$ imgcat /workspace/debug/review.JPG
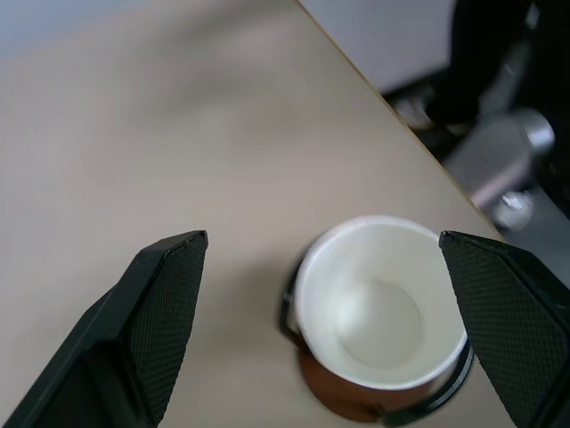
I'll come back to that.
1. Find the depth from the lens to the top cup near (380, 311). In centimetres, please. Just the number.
25.0
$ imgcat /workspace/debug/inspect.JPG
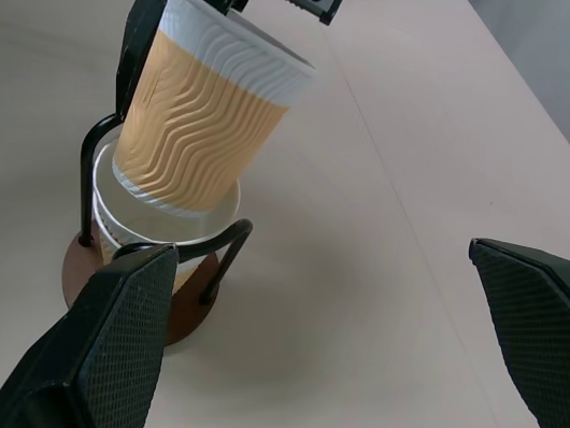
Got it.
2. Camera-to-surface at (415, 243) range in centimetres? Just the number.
40.4
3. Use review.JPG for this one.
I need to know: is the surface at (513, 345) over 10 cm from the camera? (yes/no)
No.
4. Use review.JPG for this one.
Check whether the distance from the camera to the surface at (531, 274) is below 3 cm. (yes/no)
No.
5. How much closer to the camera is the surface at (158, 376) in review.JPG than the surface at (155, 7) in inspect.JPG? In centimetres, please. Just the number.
10.5
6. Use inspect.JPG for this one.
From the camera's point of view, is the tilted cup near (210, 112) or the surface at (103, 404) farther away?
tilted cup near (210, 112)
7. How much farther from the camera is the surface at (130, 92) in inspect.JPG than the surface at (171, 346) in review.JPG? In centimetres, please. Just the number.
11.2
